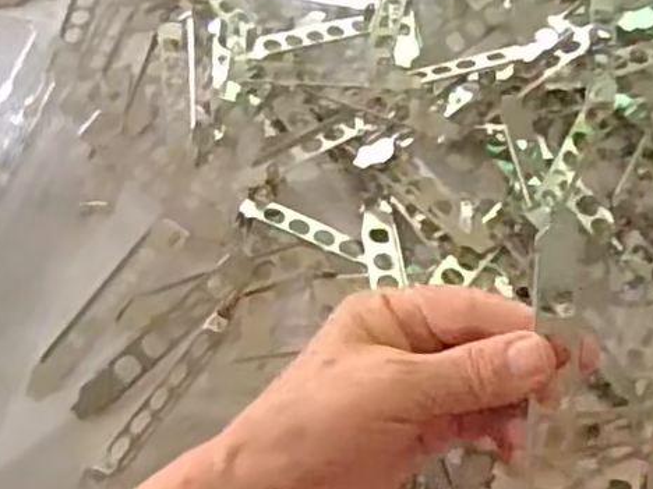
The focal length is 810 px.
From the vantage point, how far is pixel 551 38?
0.516 meters

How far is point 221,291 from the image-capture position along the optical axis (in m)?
0.444

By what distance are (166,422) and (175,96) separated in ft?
0.703

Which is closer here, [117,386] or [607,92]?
[117,386]

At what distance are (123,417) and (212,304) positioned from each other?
0.075 meters

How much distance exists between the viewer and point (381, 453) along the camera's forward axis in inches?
12.26

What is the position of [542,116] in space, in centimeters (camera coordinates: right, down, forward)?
(13.3, -8.0, 50.2)

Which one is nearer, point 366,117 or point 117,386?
point 117,386

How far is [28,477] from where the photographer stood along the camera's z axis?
0.403 metres

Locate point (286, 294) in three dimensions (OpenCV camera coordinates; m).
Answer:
(-0.023, 0.028, 0.450)

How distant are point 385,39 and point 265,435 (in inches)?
12.10

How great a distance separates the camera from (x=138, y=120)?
51.2 cm

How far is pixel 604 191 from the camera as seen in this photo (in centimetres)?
46.6

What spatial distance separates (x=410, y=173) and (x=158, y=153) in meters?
0.156

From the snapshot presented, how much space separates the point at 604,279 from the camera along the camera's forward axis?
45.6 cm

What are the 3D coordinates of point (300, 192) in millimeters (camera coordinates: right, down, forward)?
(-16, -31, 483)

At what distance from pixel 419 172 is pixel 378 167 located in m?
0.024

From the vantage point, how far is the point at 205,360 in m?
0.431

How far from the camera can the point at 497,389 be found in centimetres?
30.6
